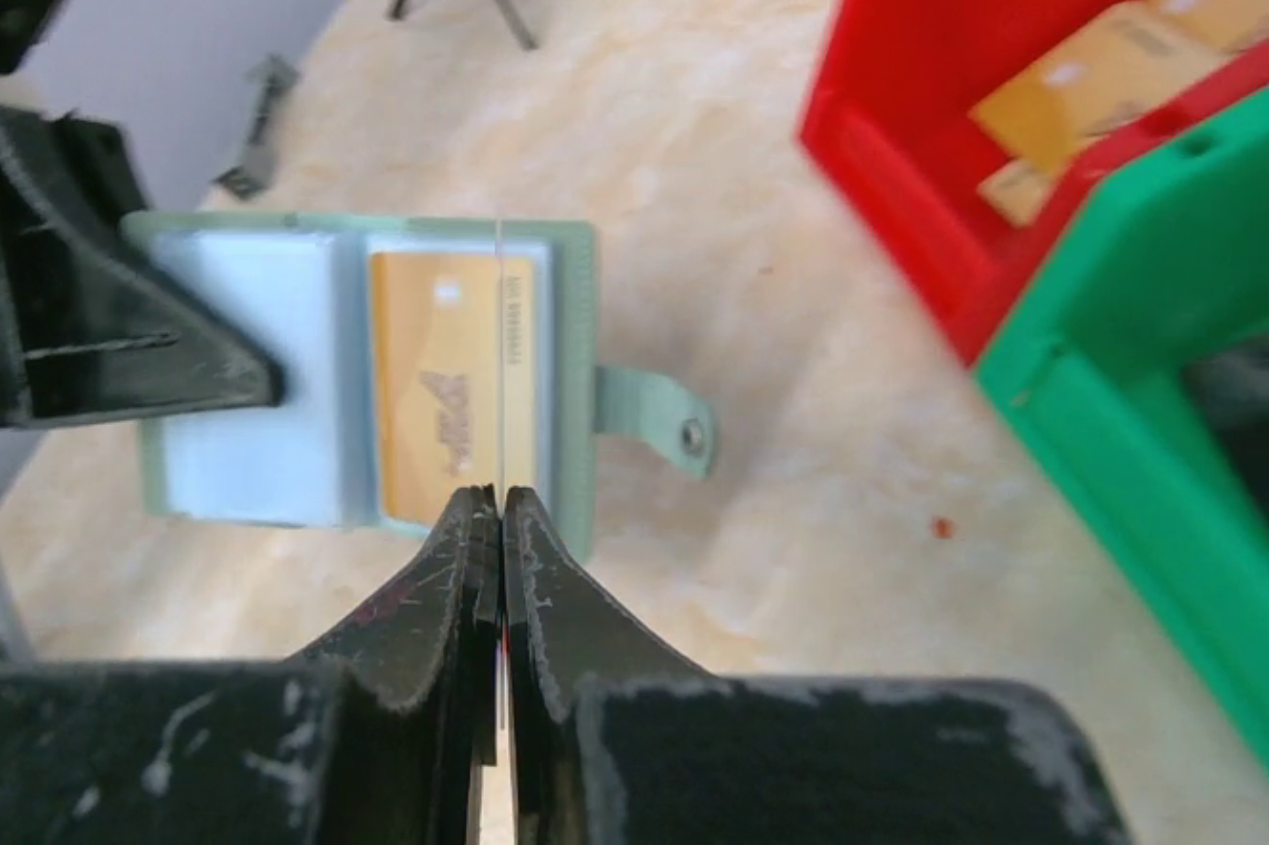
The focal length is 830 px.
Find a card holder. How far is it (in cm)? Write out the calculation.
Location: (304, 276)
Edges: (413, 530), (423, 219)
Size in the image = √((423 − 413)² + (530 − 219)²) = 311 px
Real size ≈ 9.5 cm
Depth = focal length × real size / size in the image = 830 × 9.5 / 311 = 25.4 cm
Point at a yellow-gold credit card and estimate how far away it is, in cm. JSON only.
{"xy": [451, 314], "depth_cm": 23.8}
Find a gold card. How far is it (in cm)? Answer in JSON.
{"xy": [1126, 62], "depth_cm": 25.9}
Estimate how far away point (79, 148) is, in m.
0.27
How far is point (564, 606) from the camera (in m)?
0.09
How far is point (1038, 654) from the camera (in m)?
0.21
